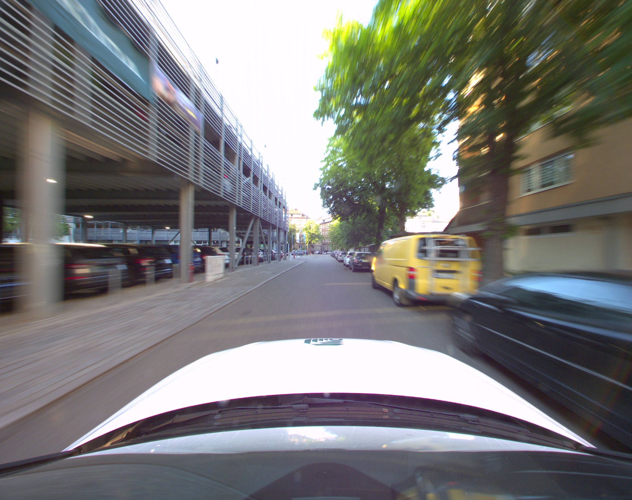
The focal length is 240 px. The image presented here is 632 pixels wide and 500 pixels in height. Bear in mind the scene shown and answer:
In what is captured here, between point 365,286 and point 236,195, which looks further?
point 236,195

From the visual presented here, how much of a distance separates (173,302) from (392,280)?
20.9 feet

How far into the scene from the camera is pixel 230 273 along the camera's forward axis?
14.2 m

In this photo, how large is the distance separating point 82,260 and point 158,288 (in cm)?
240

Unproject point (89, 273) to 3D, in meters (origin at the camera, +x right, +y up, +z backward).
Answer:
(-6.77, -0.72, -6.94)

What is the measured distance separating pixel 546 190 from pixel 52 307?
16521 millimetres

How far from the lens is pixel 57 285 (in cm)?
519

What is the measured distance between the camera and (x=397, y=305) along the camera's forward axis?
6.59 metres

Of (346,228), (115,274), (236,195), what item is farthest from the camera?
(346,228)

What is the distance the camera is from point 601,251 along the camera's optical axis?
809cm

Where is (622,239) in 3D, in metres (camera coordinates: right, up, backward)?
(9.60, 0.28, -7.53)

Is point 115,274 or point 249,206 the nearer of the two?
point 115,274

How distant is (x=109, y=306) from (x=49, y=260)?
1.62 meters

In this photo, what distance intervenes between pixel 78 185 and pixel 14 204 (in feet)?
38.0

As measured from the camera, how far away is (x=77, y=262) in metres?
6.75

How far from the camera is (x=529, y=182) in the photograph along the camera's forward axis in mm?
11371

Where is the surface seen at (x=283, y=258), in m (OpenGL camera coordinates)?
(-5.81, -1.53, -37.04)

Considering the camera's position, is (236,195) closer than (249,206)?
Yes

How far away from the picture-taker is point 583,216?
8413 mm

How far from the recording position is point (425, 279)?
5.80 m

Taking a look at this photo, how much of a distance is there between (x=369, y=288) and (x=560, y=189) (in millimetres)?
8539

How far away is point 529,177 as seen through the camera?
11.4 m

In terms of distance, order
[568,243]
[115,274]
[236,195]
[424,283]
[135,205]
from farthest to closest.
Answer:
[135,205] > [236,195] > [568,243] > [115,274] > [424,283]
